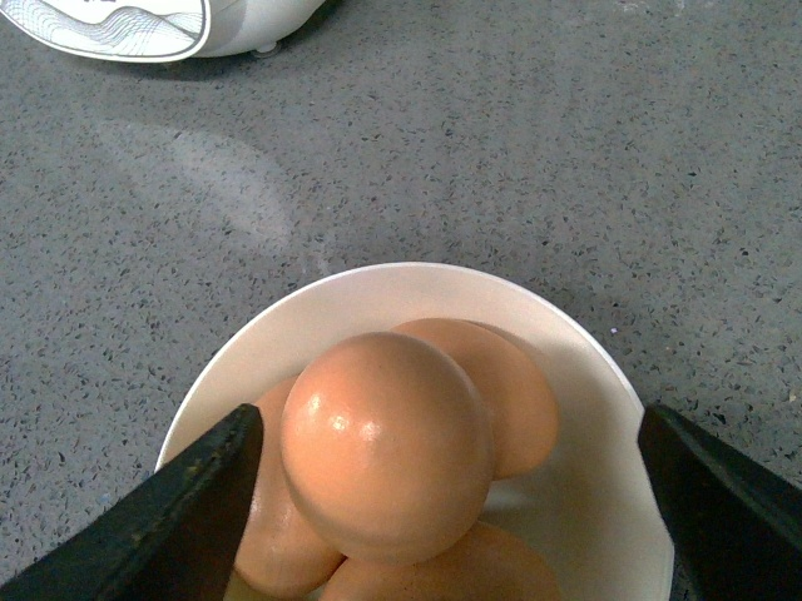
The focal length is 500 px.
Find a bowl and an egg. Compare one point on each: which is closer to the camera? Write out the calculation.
Bowl: pixel (614, 545), depth ≈ 11.0 cm
Egg: pixel (389, 437), depth ≈ 8.5 cm
Comparison: 8.5 < 11.0
Closer: egg
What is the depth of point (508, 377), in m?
0.125
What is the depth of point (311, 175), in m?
0.234
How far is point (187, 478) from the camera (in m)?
0.076
